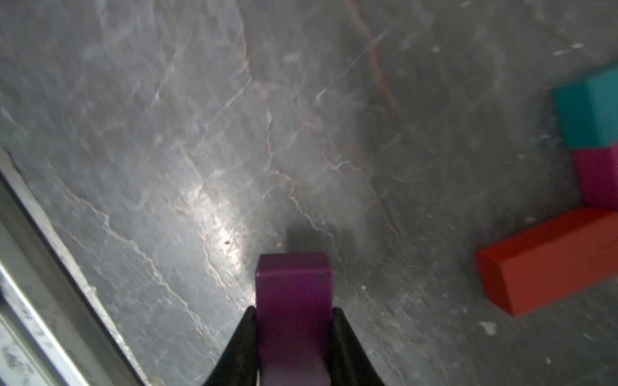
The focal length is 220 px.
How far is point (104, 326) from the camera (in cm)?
12.3
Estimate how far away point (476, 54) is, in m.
0.101
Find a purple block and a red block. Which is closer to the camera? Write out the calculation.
Purple block: at (293, 276), depth ≈ 7.8 cm
Red block: at (522, 260), depth ≈ 10.1 cm
Compare the depths: 7.8 < 10.1
Answer: purple block
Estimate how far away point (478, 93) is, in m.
0.103
